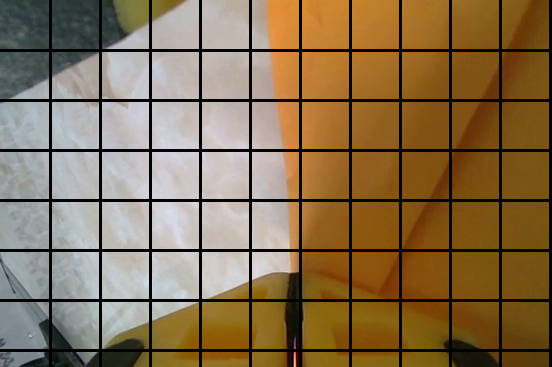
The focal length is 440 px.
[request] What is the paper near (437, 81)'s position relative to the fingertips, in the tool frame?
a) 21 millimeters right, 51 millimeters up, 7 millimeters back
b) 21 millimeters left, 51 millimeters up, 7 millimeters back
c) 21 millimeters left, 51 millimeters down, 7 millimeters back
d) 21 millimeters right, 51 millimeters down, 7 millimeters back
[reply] a
